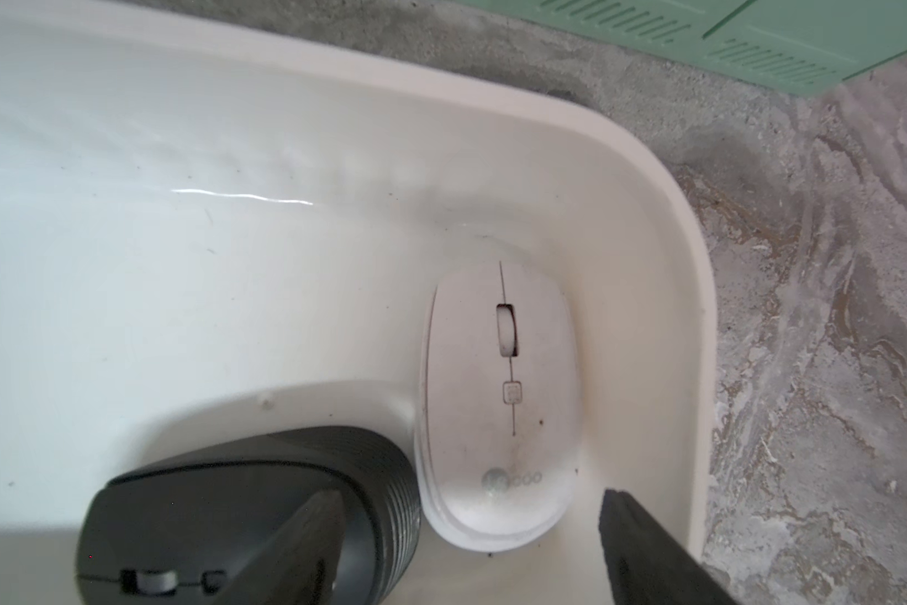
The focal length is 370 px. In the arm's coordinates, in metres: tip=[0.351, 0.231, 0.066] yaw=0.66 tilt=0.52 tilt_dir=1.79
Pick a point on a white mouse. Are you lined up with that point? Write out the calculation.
White mouse: at (497, 432)
Going straight down, the gripper lands at: (460, 470)
Gap right in the image ≈ 0.012 m
Gap up in the image ≈ 0.011 m
Image right, in the arm's axes = (cos(yaw), sin(yaw)) = (cos(0.66), sin(0.66)) = (0.790, 0.613)
Image up, in the arm's axes = (-sin(yaw), cos(yaw)) = (-0.613, 0.790)
Move = gap right * image right + gap up * image up = 0.012 * (0.790, 0.613) + 0.011 * (-0.613, 0.790) = (0.003, 0.016) m
Goal = tip + move = (0.351, 0.231) + (0.003, 0.016) = (0.354, 0.247) m
Length of the move = sqrt(0.003^2 + 0.016^2) = 0.016 m
Lined up (within 0.02 m)? 0.016 < 0.02, so yes
